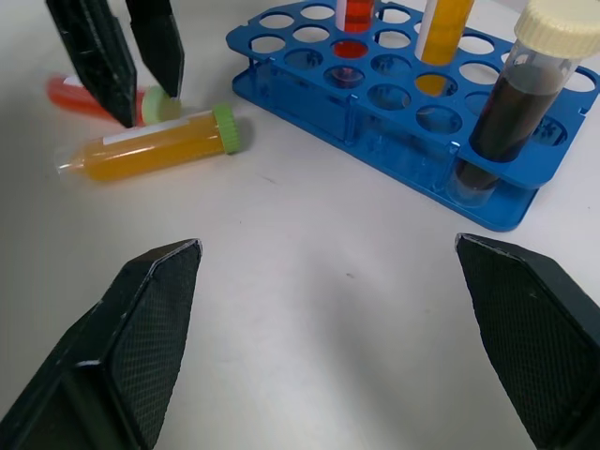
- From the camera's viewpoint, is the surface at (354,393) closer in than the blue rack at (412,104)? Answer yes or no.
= Yes
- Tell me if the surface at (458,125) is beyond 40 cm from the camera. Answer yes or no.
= No
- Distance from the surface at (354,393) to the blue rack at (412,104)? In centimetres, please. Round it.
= 17
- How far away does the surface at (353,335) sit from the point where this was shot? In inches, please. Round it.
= 8
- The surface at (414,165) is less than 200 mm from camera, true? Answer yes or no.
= No
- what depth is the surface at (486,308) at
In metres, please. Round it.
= 0.08
